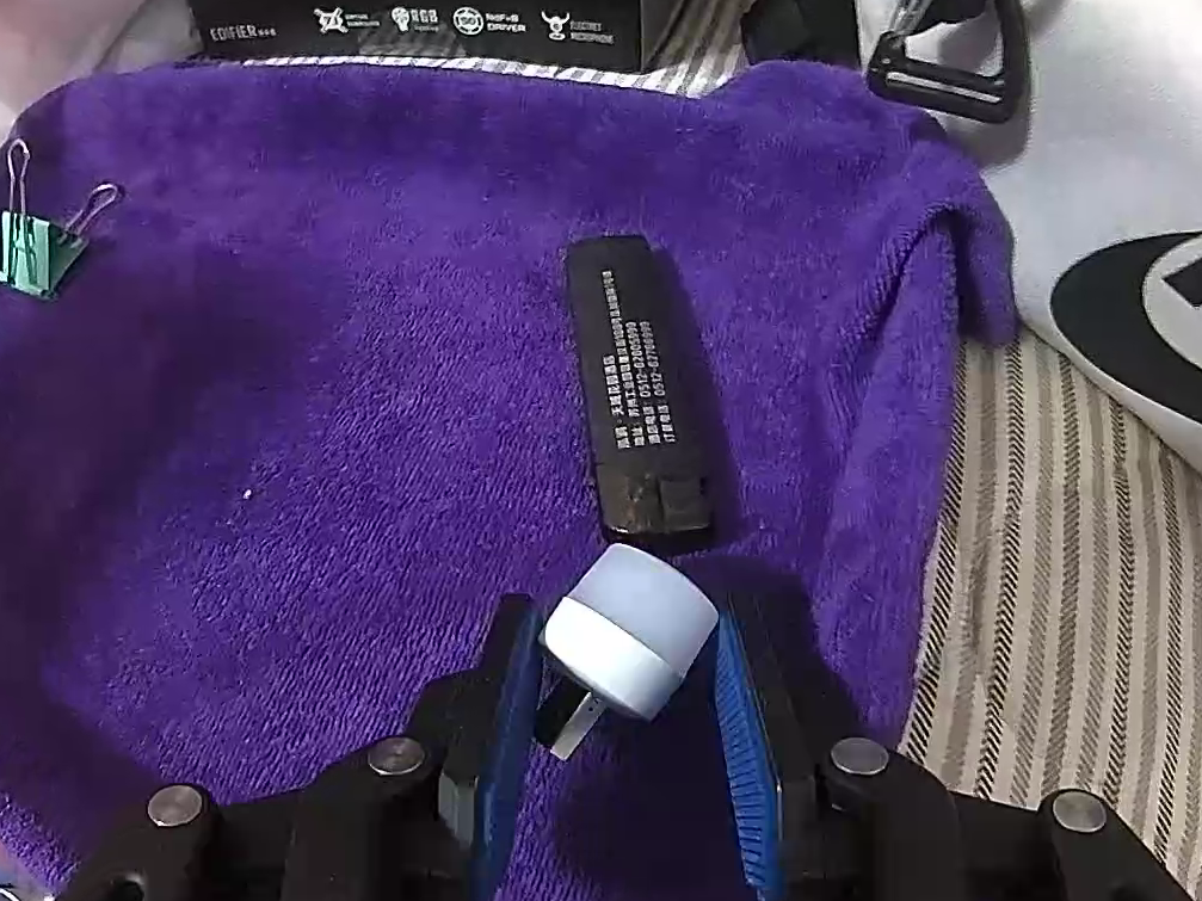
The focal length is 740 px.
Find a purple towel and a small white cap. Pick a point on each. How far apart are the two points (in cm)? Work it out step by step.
Purple towel: pixel (191, 514), depth: about 14.8 cm
Small white cap: pixel (635, 622), depth: about 10.9 cm
Offset in the image plane: about 10.3 cm
Depth offset = 14.8 - 10.9 = 3.9 cm
Distance = sqrt(offset in the image plane^2 + depth offset^2) = sqrt(10.3^2 + 3.9^2) = 11.0 cm
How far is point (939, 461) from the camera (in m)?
0.117
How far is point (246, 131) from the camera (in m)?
0.202
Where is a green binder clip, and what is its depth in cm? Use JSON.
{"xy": [38, 251], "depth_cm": 18.3}
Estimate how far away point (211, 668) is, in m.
0.130
